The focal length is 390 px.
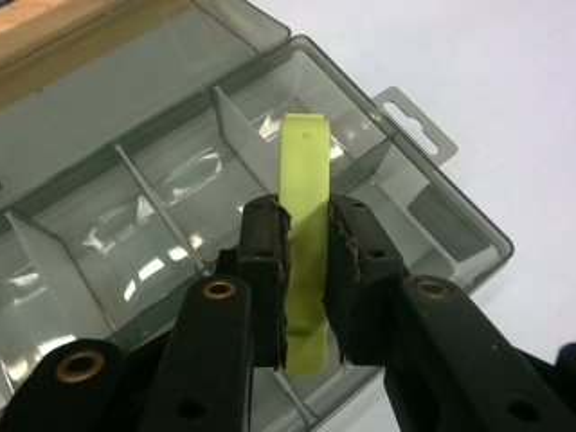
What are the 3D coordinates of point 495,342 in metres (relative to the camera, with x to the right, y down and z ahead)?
(0.030, 0.018, 0.058)

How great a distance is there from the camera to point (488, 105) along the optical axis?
21.9 cm

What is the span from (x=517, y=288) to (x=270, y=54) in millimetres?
157

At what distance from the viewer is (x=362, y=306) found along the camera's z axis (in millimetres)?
75

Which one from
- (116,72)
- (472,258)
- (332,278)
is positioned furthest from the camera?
(116,72)

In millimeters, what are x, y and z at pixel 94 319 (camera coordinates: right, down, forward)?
(-78, 42, 153)

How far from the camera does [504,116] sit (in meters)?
0.217

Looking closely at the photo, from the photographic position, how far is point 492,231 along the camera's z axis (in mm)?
151

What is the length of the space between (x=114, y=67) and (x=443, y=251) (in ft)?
0.635

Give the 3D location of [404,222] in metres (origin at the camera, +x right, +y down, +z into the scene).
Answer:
(0.055, 0.003, 0.191)

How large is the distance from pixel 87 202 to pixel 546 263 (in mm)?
215

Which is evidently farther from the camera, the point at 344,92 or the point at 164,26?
the point at 164,26

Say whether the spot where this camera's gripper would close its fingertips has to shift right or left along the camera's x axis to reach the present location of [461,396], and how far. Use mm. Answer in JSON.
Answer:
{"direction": "right", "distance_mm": 18}

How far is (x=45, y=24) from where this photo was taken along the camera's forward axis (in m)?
0.233

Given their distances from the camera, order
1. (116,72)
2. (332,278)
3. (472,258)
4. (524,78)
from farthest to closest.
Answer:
1. (524,78)
2. (116,72)
3. (472,258)
4. (332,278)

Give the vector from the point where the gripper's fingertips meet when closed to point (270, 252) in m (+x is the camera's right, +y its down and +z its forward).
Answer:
(-0.007, 0.000, -0.039)

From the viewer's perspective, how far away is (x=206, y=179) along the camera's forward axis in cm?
19.3

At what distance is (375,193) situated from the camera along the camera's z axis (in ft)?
0.635

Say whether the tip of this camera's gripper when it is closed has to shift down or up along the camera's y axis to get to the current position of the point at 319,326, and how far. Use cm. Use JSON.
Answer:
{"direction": "down", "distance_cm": 1.9}

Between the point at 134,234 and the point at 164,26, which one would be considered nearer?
the point at 134,234

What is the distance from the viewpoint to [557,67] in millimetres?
229

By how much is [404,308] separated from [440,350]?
0.042 ft

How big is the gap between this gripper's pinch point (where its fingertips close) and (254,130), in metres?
0.064

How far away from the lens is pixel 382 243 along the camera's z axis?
7.8 centimetres

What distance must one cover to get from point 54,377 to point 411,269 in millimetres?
159

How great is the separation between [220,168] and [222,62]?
56 millimetres

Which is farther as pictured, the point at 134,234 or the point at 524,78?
the point at 524,78
